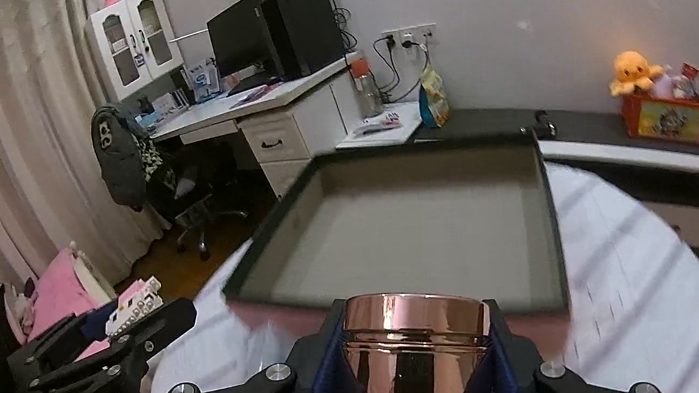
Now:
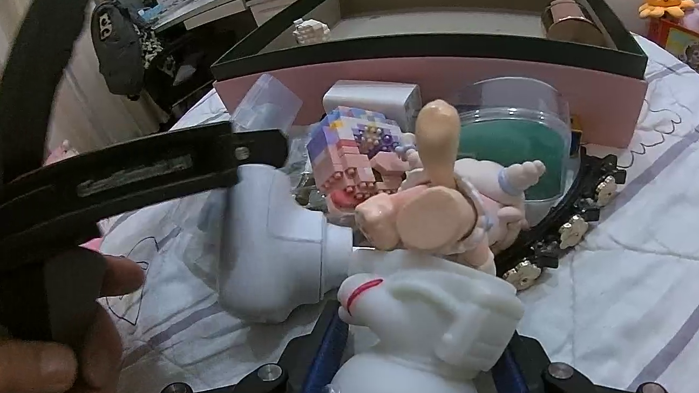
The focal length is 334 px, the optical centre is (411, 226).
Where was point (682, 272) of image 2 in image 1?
out of view
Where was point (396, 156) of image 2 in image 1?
out of view
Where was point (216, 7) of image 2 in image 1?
[210, 125]
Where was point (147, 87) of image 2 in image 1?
[150, 198]
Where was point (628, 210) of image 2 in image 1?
out of view
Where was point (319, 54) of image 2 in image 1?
[308, 306]
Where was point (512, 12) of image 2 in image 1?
[477, 182]
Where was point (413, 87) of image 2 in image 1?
hidden
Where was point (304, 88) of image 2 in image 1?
[302, 324]
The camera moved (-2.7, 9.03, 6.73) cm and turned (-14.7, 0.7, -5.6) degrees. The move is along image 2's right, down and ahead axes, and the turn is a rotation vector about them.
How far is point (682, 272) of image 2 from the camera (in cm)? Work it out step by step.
Same point in image 1: out of view, so can't triangulate
Depth by eye: about 11.1 cm
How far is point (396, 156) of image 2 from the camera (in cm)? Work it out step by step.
Same point in image 1: out of view, so can't triangulate
Depth by eye: about 14.3 cm
